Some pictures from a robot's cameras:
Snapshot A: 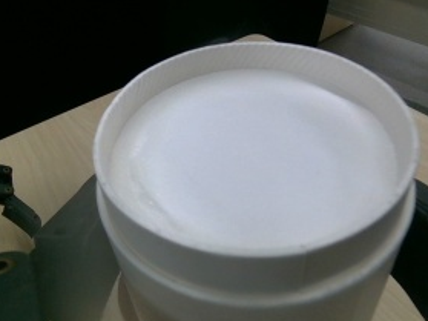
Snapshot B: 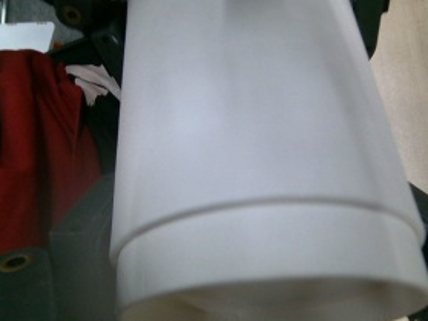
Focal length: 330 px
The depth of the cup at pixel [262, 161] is 5.5 centimetres.
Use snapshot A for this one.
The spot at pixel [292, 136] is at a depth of 7.6 centimetres.
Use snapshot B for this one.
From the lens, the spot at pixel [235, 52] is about 6.4 centimetres away.
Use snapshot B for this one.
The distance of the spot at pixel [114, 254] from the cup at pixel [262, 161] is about 3.4 centimetres.
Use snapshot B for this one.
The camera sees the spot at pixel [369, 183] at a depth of 5.8 centimetres.
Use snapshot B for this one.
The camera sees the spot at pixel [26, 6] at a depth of 123.2 centimetres.
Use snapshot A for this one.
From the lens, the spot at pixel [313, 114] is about 7.9 centimetres away.
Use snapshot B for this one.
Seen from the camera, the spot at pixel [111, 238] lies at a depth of 7.0 centimetres.
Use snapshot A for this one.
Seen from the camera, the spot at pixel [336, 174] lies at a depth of 6.8 centimetres.
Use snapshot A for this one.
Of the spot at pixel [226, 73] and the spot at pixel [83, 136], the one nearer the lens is the spot at pixel [226, 73].
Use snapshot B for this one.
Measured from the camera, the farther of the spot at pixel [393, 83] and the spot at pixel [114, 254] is the spot at pixel [393, 83].
